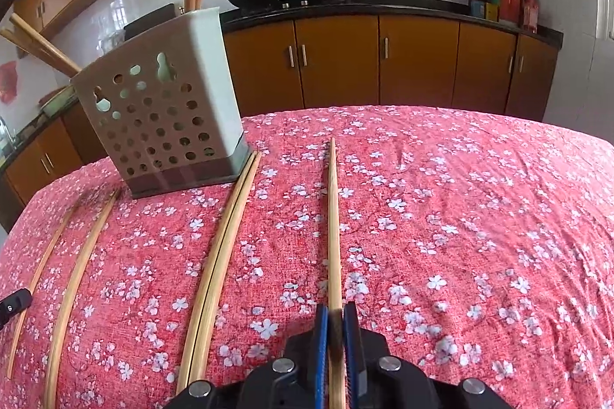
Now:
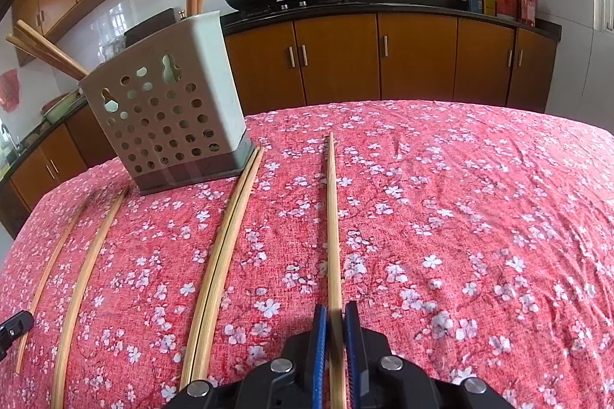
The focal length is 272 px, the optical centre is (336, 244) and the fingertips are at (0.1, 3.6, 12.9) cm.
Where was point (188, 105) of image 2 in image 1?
[183, 106]
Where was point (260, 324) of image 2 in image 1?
[256, 346]
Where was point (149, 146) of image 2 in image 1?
[142, 148]
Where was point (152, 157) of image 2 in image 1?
[145, 160]
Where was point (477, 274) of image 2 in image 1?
[482, 296]
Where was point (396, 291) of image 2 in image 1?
[399, 314]
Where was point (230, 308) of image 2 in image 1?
[225, 328]
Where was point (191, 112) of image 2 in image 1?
[186, 114]
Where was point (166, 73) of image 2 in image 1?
[161, 72]
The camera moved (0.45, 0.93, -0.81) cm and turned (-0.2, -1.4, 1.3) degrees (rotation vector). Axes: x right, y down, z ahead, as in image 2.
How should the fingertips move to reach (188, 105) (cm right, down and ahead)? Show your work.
In image 1: (183, 106)
Lens distortion: too large to triangulate
Estimated depth ≈ 16.9 cm
Right of the camera ≈ -11.6 cm
Down from the camera ≈ -10.9 cm
Offset = (right, down, depth) - fingertips = (-11.6, -10.9, 16.9) - (0.1, 3.6, 12.9) = (-11.7, -14.5, 4.0) cm
Would the fingertips close on that exact spot? no
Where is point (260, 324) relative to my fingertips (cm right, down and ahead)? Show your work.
In image 1: (256, 346)
Lens distortion: too large to triangulate
Estimated depth ≈ 13.3 cm
Right of the camera ≈ -3.9 cm
Down from the camera ≈ 4.2 cm
Offset = (right, down, depth) - fingertips = (-3.9, 4.2, 13.3) - (0.1, 3.6, 12.9) = (-4.0, 0.6, 0.4) cm
Would the fingertips close on that exact spot? maybe
